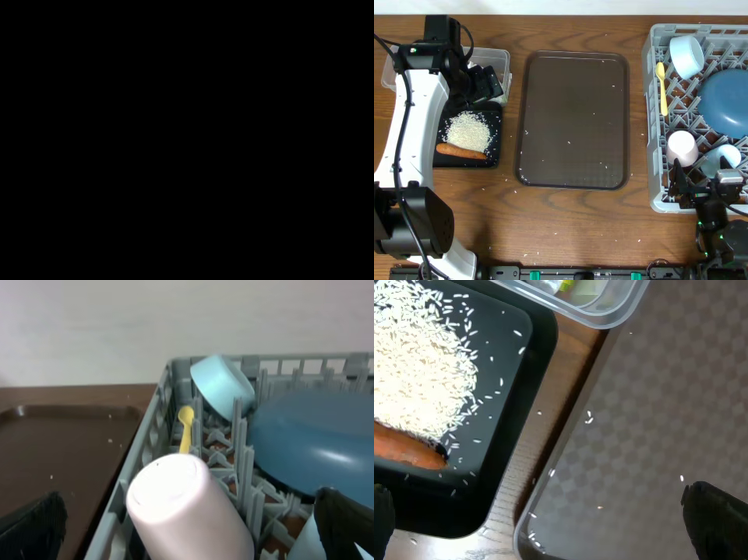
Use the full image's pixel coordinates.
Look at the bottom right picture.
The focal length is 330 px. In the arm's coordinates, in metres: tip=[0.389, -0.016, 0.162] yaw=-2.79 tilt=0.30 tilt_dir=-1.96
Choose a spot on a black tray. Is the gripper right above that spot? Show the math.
Black tray: at (513, 336)
Where the gripper would land: (491, 379)
Offset right in the picture ≈ 0.018 m
Offset up in the picture ≈ 0.034 m
Picture right, in the arm's axes = (cos(yaw), sin(yaw)) = (cos(-2.79), sin(-2.79)) = (-0.939, -0.344)
Picture up, in the arm's axes = (-sin(yaw), cos(yaw)) = (0.344, -0.939)
Move = offset right * picture right + offset up * picture up = 0.018 * (-0.939, -0.344) + 0.034 * (0.344, -0.939) = (-0.005, -0.038) m
Target = tip + move = (0.389, -0.016) + (-0.005, -0.038) = (0.384, -0.054) m
Length of the move = sqrt((-0.005)^2 + (-0.038)^2) = 0.038 m
Lined up (within 0.02 m)? 0.038 >= 0.02, so no
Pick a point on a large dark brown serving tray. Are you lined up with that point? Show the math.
Large dark brown serving tray: at (693, 385)
Where the gripper would land: (491, 379)
Offset right in the picture ≈ 0.179 m
Offset up in the picture ≈ -0.011 m
Picture right, in the arm's axes = (cos(yaw), sin(yaw)) = (cos(-2.79), sin(-2.79)) = (-0.939, -0.344)
Picture up, in the arm's axes = (-sin(yaw), cos(yaw)) = (0.344, -0.939)
Move = offset right * picture right + offset up * picture up = 0.179 * (-0.939, -0.344) + (-0.011) * (0.344, -0.939) = (-0.172, -0.051) m
Target = tip + move = (0.389, -0.016) + (-0.172, -0.051) = (0.217, -0.067) m
Length of the move = sqrt((-0.172)^2 + (-0.051)^2) = 0.179 m
Lined up (within 0.02 m)? 0.179 >= 0.02, so no
